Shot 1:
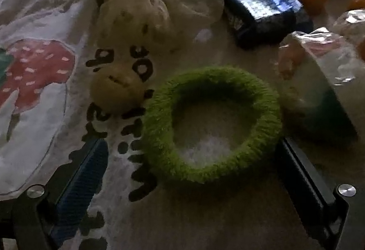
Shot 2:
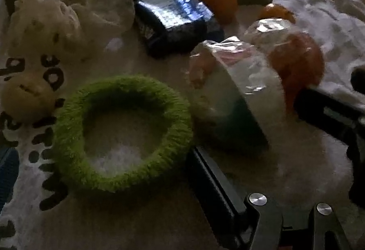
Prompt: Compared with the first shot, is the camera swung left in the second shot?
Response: no

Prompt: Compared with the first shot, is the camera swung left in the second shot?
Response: no

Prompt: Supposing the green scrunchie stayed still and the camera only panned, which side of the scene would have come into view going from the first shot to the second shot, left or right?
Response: right

